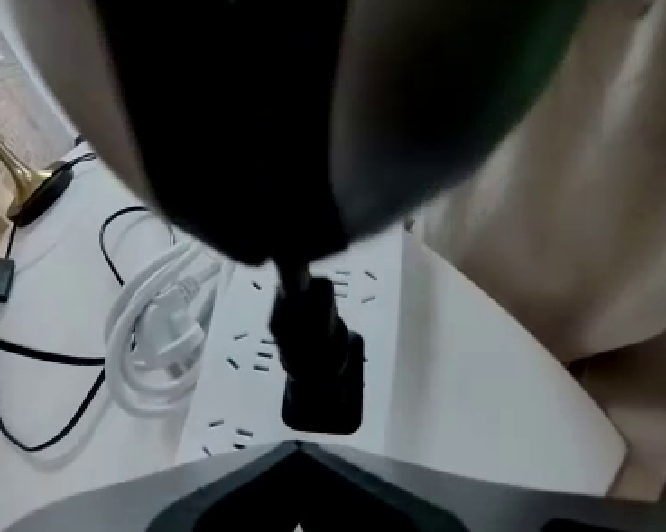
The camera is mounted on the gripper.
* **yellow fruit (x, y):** Not in frame.
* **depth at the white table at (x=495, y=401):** 5 inches.
